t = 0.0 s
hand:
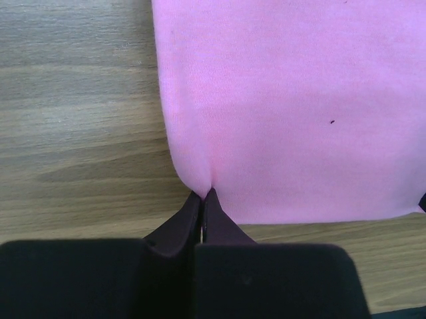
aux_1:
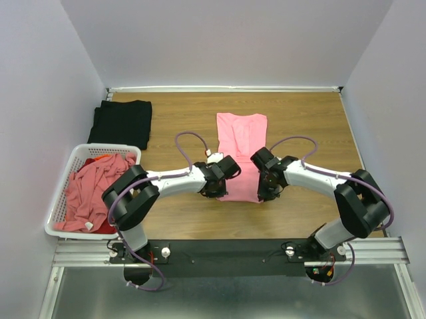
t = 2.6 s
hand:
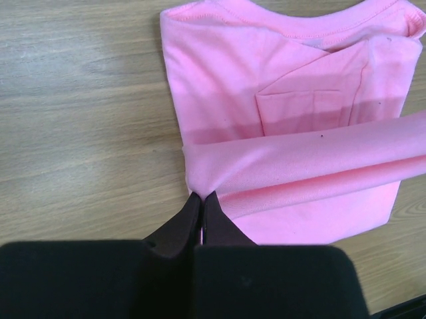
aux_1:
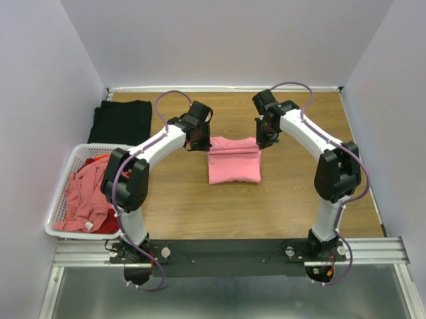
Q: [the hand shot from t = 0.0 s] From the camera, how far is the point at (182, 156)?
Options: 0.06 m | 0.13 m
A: 0.13 m
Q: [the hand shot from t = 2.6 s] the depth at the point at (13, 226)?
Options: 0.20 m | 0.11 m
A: 0.20 m
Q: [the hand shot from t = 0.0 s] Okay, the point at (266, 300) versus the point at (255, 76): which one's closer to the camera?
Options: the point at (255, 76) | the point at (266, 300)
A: the point at (266, 300)
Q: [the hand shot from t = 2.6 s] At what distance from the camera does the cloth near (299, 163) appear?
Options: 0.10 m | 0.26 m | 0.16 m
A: 0.16 m
